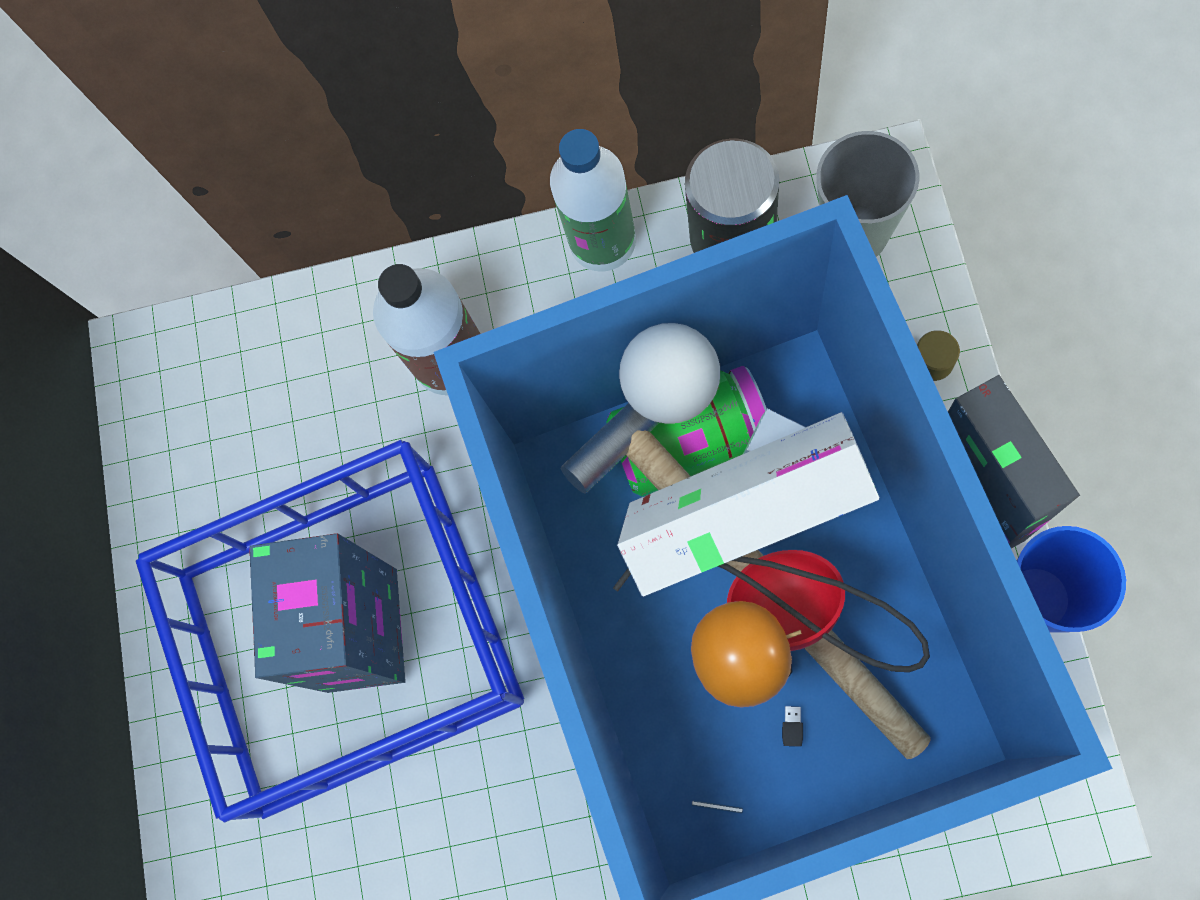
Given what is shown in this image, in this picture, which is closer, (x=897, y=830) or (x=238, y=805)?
(x=897, y=830)

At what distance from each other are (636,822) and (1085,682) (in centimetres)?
36.6

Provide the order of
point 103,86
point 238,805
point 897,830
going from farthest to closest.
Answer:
point 103,86
point 238,805
point 897,830

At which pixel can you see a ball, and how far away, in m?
(669, 373), 0.855 m

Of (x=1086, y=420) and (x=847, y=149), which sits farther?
(x=1086, y=420)

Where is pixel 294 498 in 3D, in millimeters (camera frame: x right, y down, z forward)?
(-239, 38, 975)

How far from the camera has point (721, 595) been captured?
3.287 ft

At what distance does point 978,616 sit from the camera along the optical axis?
0.86 meters

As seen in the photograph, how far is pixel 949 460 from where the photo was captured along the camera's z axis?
0.79 metres

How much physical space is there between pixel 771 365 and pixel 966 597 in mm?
268

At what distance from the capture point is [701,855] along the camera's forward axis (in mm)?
954

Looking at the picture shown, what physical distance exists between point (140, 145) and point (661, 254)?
2.199 ft

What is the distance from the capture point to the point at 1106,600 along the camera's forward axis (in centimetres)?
89.1

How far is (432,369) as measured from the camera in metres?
1.01

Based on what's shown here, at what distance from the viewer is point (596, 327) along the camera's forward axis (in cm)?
87.2

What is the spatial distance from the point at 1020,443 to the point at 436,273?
45.0 cm

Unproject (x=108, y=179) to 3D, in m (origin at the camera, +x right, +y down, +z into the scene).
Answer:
(-0.754, -0.415, 1.915)

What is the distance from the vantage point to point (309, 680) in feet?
3.01
